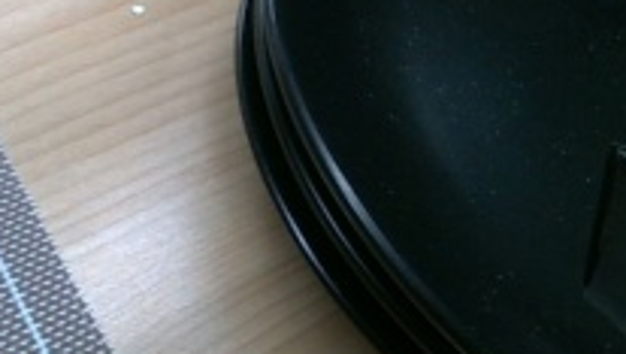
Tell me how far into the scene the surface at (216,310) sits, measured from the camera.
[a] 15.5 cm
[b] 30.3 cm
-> a
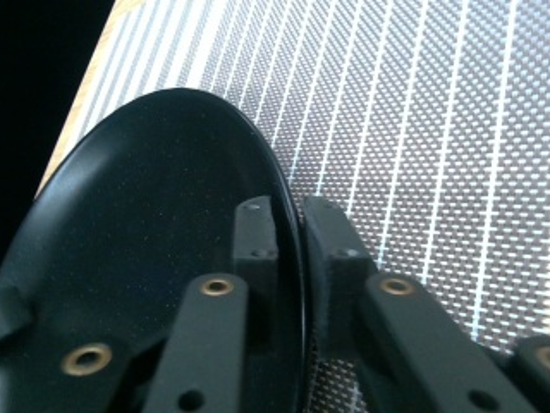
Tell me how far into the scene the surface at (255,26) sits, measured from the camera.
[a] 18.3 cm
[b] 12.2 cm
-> a
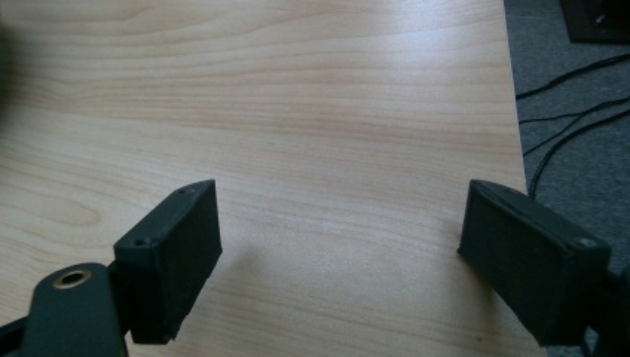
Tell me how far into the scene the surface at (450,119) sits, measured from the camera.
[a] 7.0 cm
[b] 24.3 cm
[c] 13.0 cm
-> c
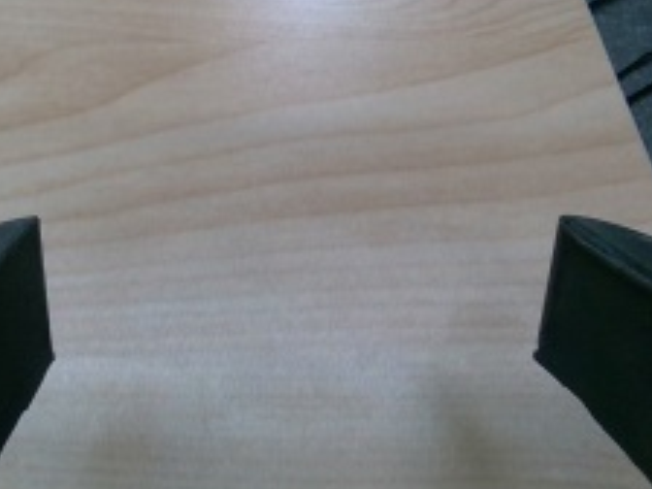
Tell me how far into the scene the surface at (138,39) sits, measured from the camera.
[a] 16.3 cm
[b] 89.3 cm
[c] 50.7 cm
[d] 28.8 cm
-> a
